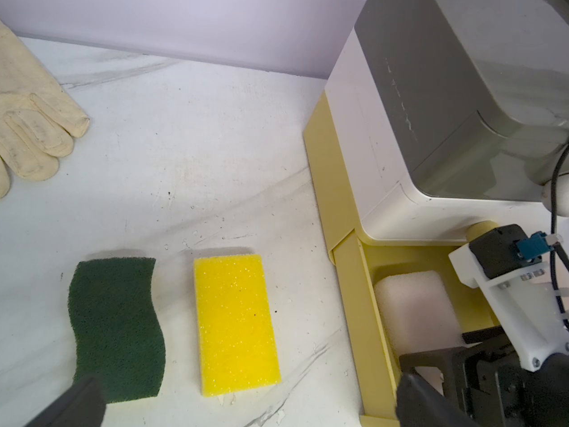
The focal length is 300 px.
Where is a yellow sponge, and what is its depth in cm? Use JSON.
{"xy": [235, 323], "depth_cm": 27.8}
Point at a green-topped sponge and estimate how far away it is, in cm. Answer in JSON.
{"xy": [112, 314], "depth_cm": 25.7}
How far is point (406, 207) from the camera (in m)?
0.244
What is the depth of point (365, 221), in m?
0.287
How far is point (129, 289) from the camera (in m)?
0.270
